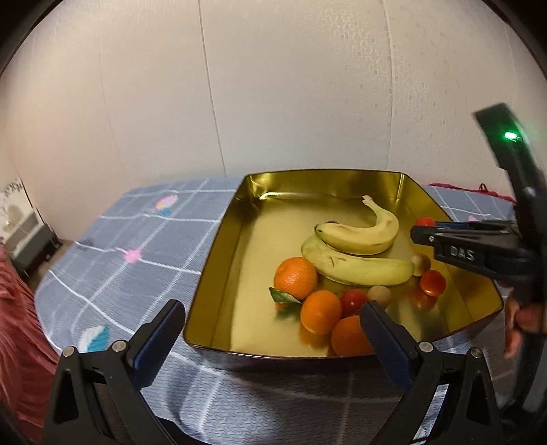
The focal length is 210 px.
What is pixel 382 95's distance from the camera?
1.025ft

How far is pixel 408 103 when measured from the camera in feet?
0.995

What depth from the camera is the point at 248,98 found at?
382mm

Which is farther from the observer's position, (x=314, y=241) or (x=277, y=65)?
(x=277, y=65)

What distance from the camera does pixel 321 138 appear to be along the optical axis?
0.410 m

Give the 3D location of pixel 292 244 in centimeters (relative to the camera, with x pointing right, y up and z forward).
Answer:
(2.6, -0.8, 26.4)

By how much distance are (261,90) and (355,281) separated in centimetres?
41.0

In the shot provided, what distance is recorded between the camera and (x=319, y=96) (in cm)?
35.2

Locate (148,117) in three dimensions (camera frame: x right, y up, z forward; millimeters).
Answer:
(-340, 333, 436)

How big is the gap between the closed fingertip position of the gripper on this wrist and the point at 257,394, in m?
0.089

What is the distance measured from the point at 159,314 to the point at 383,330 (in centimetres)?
10.5

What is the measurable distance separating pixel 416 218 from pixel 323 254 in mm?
194

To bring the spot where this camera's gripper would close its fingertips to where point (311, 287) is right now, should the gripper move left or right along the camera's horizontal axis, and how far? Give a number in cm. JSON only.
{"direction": "right", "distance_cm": 3.7}

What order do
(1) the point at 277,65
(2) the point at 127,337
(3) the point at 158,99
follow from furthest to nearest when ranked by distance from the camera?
(3) the point at 158,99 > (1) the point at 277,65 > (2) the point at 127,337

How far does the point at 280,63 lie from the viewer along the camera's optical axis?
12.57 inches

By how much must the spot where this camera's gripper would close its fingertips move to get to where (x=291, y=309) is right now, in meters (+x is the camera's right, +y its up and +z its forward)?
(0.019, -0.033, 0.063)

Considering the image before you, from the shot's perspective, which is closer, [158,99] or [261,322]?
[261,322]

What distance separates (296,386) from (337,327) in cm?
5.9

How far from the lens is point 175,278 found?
238 mm

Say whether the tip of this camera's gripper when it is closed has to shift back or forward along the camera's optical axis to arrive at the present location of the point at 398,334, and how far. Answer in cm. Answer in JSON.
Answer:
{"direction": "back", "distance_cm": 5.9}

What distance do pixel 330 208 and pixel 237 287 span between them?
0.191 meters

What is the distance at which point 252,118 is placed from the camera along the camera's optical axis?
1.350 feet

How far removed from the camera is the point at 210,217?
1.128 feet

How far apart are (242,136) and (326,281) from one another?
1.261ft

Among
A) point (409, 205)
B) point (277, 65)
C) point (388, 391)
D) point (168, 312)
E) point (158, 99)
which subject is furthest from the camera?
point (158, 99)

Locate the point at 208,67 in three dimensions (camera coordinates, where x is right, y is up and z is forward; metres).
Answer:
(-0.141, 0.384, 0.341)

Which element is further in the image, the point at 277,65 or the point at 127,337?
the point at 277,65
